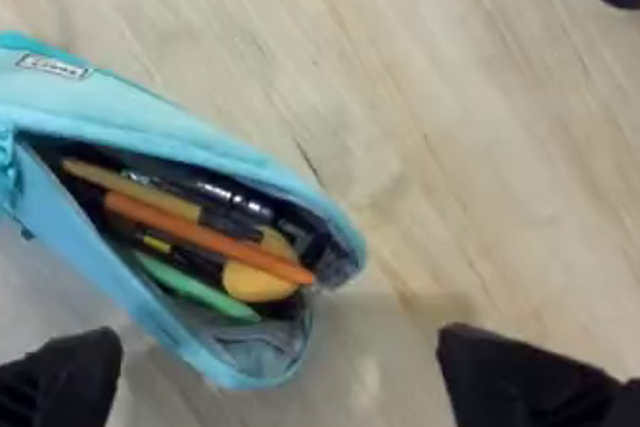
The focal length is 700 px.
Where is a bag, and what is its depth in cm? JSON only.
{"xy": [22, 104], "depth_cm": 29.8}
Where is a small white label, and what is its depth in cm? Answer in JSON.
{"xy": [39, 64], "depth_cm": 34.3}
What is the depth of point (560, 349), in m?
0.42
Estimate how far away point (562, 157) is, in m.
0.42
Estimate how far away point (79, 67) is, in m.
0.35
